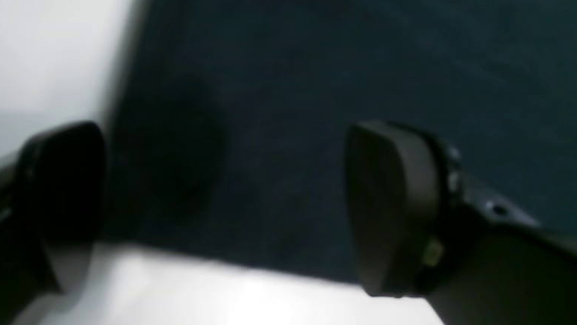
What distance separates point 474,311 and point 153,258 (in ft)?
0.298

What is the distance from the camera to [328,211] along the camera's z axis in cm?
16.9

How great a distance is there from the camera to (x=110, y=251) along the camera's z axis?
0.119 meters

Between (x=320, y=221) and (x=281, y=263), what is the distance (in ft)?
0.080

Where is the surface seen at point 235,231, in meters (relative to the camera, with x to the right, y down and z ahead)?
(-0.019, 0.025, 0.145)

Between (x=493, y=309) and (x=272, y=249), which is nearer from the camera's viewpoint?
(x=493, y=309)

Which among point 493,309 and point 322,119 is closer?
point 493,309

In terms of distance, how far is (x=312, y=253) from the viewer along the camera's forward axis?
16.3 centimetres

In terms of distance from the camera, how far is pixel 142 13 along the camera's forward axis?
0.411ft

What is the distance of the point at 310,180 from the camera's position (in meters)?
0.166

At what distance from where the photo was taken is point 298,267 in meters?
0.159

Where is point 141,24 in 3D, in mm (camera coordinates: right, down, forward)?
(-48, -45, 125)

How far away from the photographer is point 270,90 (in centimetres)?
16.0

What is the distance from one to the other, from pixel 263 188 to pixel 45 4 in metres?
0.093

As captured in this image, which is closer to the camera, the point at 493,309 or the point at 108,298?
the point at 493,309

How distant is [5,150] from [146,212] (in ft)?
0.149

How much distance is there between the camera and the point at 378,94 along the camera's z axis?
0.183 metres

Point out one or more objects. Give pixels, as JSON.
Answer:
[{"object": "cloth", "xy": [417, 15]}]
